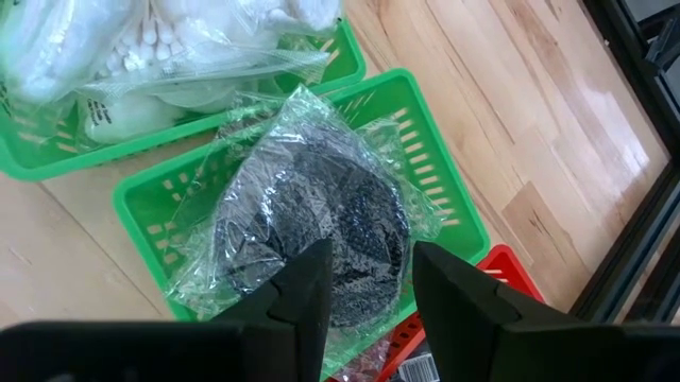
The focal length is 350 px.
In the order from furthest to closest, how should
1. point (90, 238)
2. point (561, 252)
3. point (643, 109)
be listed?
1. point (643, 109)
2. point (561, 252)
3. point (90, 238)

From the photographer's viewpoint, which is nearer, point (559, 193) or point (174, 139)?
point (174, 139)

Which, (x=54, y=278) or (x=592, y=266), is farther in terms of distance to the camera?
(x=592, y=266)

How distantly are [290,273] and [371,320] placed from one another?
0.305 ft

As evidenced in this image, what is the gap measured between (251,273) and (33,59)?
107 millimetres

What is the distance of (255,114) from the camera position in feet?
0.484

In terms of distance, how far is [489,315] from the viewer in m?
0.062

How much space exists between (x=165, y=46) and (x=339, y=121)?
7.7 cm

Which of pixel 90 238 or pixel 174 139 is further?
pixel 90 238

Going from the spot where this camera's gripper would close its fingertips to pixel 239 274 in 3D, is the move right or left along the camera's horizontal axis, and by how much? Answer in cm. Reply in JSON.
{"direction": "left", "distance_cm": 4.8}

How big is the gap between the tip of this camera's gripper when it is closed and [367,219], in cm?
4.2

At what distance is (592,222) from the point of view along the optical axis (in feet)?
1.020

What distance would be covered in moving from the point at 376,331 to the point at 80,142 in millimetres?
156

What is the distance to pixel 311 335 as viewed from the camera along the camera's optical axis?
0.072m

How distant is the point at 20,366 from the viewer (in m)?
0.037

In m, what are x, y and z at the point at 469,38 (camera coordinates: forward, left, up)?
(0.279, -0.105, 0.125)

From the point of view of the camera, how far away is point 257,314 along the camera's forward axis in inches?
2.39

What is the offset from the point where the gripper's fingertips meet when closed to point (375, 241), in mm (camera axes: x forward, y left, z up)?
(43, -5, -3)

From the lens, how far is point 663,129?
1.173 ft

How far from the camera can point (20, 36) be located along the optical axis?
0.118 m

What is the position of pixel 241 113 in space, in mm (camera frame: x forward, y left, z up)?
(144, 41, 33)

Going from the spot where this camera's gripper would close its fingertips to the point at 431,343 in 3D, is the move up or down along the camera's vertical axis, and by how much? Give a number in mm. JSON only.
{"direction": "down", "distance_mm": 21}

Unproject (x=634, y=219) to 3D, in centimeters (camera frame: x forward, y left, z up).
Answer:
(32.9, -28.4, -2.5)

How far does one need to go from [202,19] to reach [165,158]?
0.082 m

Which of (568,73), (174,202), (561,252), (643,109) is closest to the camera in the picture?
(174,202)

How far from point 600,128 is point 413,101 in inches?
10.05

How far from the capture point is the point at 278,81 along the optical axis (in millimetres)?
154
